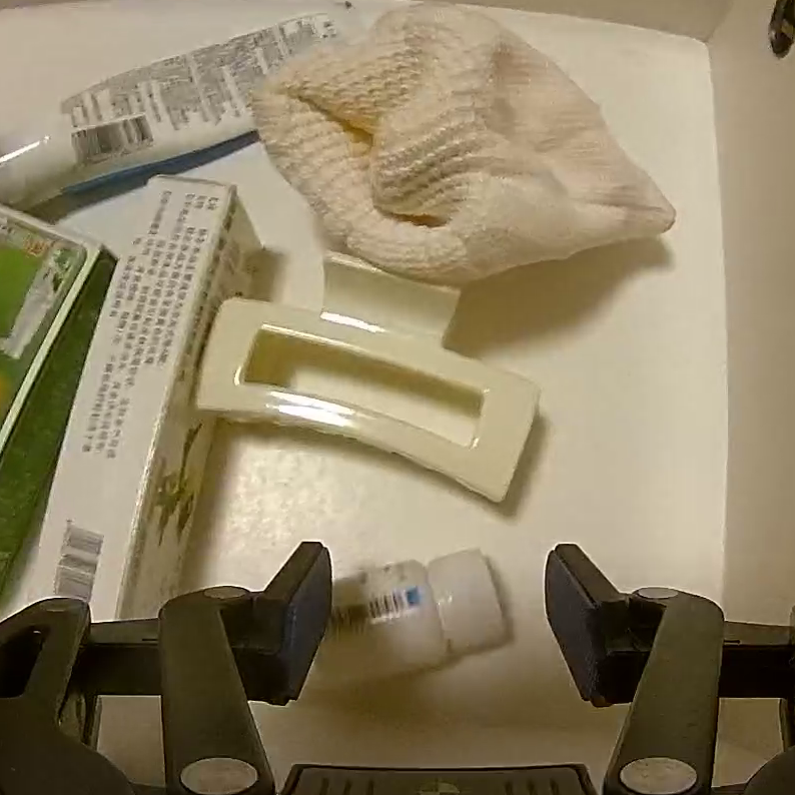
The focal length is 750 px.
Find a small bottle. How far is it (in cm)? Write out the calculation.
Position in the image: (403, 617)
Edges: (390, 563), (413, 671)
Apparent span = √((413 - 390)² + (671 - 563)²) = 110 px
Real span ≈ 2.8 cm
Distance from the camera = focal length · real span / apparent span = 750 · 2.8 / 110 = 19.1 cm
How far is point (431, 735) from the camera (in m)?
0.186
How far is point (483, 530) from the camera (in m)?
0.203
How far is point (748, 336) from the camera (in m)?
0.203
